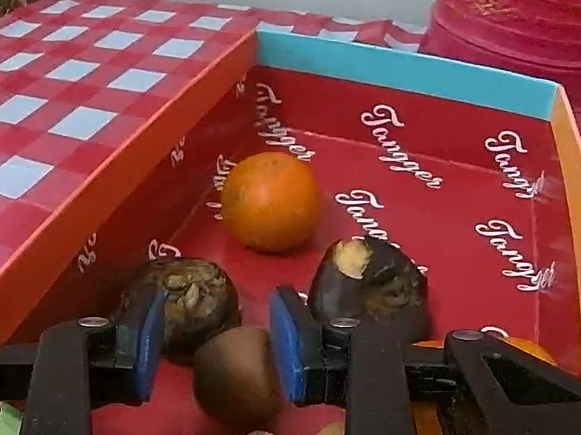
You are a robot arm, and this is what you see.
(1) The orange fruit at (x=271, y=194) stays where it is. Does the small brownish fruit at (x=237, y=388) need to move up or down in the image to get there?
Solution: up
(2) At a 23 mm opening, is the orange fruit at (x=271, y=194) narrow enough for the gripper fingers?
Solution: no
